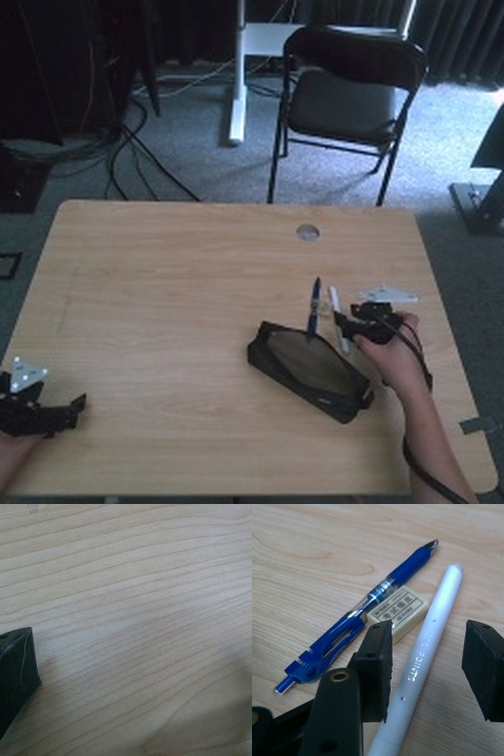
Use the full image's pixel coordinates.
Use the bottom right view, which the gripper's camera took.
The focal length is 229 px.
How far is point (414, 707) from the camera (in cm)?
11.3
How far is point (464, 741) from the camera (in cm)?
10.8
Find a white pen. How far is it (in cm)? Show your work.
Pixel: (426, 645)
Opposite edges: (410, 658), (430, 667)
Apparent span = sqrt((430 - 410)^2 + (667 - 658)^2) = 22 px
Real span: about 1.2 cm
Distance = focal length * real span / apparent span = 229 * 1.2 / 22 = 12.5 cm
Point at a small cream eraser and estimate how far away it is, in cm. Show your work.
Pixel: (397, 610)
Opposite edges: (385, 598), (413, 626)
Apparent span = sqrt((413 - 385)^2 + (626 - 598)^2) = 40 px
Real span: about 2.4 cm
Distance = focal length * real span / apparent span = 229 * 2.4 / 40 = 13.7 cm
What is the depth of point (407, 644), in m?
0.137
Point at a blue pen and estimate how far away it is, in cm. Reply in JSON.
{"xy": [357, 616], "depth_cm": 13.8}
